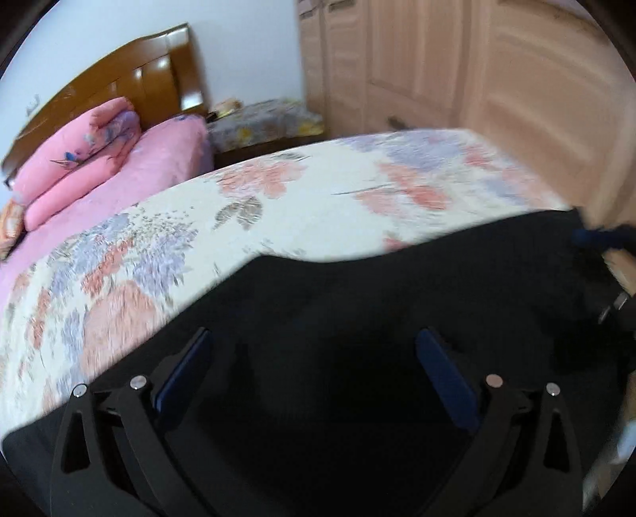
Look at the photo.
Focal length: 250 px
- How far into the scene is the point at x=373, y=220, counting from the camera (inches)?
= 8
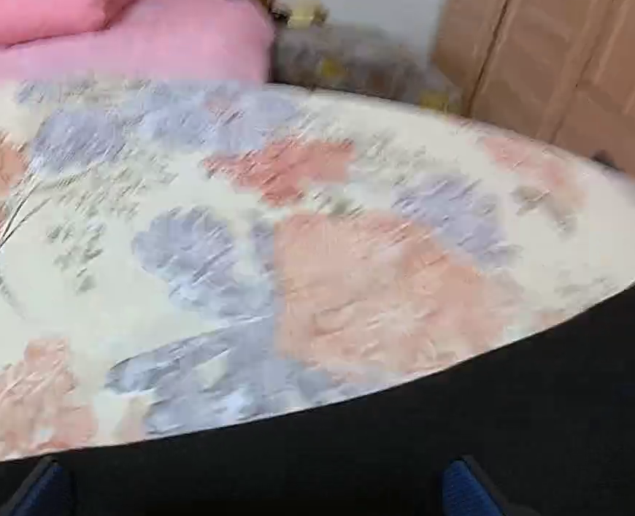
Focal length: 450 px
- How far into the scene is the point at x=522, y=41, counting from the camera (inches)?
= 39
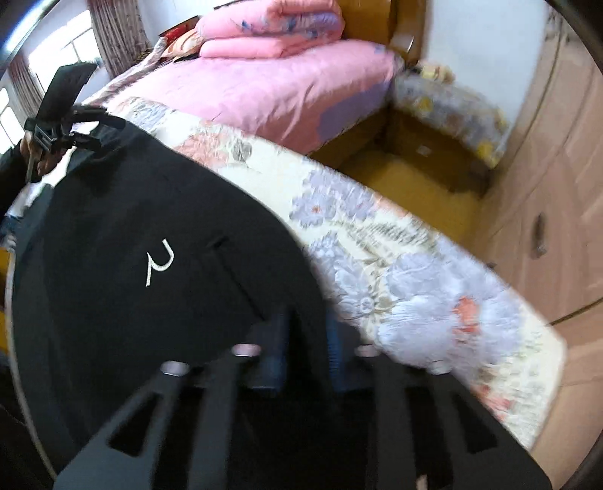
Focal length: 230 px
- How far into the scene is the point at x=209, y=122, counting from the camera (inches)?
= 11
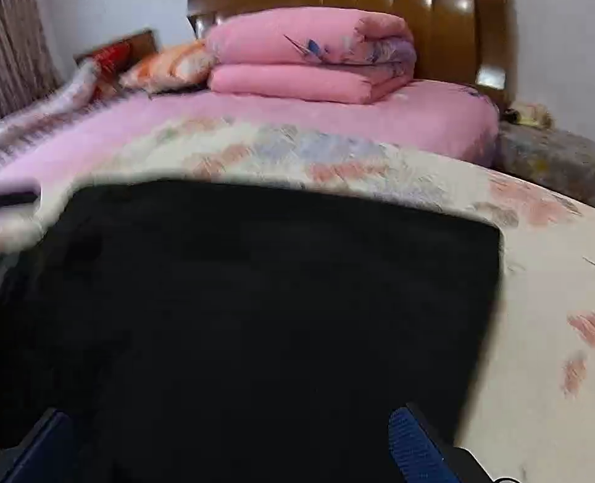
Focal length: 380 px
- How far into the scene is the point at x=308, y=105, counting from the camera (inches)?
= 44
